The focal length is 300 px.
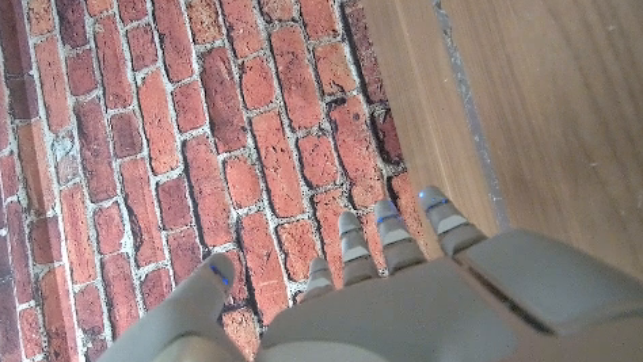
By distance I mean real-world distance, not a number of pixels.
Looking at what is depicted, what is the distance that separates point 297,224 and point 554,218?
375mm

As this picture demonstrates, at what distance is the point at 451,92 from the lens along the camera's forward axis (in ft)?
0.881

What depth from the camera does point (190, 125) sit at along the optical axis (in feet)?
1.780

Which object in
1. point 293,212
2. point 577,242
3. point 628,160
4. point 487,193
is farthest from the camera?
point 293,212

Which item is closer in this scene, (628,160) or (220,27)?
(628,160)

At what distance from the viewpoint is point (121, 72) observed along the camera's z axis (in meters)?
0.575

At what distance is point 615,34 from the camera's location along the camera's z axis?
116mm

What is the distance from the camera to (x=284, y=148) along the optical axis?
52.1cm

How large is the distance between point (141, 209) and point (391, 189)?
442 mm

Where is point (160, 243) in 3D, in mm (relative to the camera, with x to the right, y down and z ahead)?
(-288, 103, 516)

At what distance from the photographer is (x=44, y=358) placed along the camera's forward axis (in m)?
0.509

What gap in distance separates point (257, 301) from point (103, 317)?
28.7 cm

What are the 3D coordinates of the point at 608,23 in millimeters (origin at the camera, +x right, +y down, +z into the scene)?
(103, -51, 118)

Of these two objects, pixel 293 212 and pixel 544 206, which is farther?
pixel 293 212

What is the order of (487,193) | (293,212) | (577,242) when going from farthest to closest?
1. (293,212)
2. (487,193)
3. (577,242)

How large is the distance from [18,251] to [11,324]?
129mm

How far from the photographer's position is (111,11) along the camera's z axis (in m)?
0.594

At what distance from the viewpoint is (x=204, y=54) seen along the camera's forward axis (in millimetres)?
561

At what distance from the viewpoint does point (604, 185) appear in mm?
132

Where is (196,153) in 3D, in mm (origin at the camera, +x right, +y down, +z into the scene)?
(-225, -43, 533)

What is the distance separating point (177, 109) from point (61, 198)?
27.6cm

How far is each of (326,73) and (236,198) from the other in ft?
0.820

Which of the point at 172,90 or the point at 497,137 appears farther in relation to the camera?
the point at 172,90
